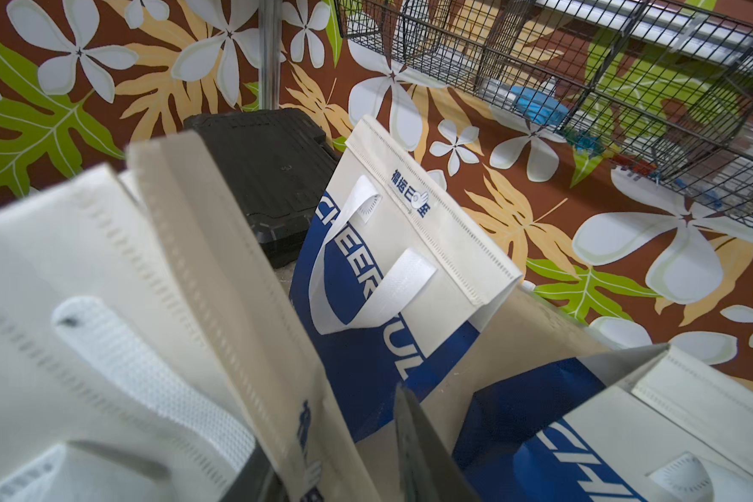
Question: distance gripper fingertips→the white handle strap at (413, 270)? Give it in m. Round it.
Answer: 0.12 meters

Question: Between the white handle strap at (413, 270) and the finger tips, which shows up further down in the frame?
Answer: the finger tips

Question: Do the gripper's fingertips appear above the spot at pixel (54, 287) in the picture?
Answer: no

